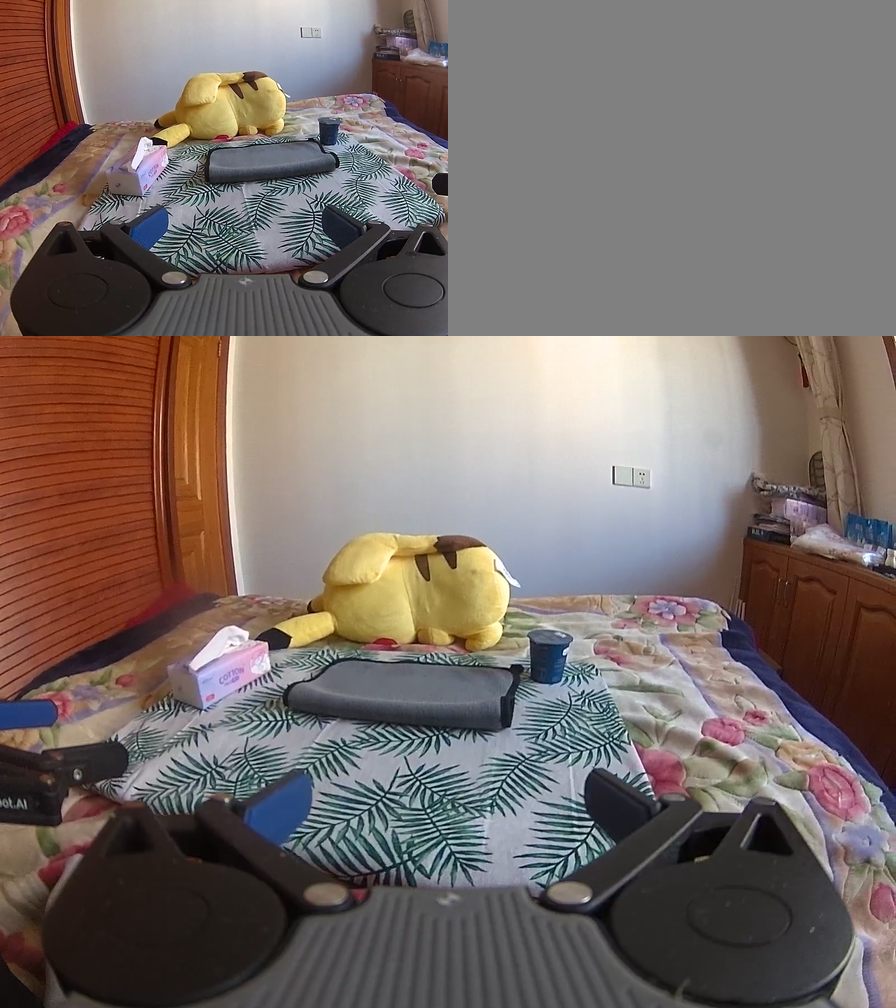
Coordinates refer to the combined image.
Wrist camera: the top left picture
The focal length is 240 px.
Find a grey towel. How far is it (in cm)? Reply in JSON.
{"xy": [270, 159], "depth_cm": 54.1}
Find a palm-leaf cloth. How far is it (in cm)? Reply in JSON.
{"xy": [244, 212], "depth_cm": 39.4}
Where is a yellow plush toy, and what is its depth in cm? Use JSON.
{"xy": [228, 108], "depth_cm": 77.7}
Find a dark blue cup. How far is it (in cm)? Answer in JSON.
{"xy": [328, 130], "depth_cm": 62.8}
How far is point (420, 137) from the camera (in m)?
0.69
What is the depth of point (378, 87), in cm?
175.7
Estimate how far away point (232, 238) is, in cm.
33.3
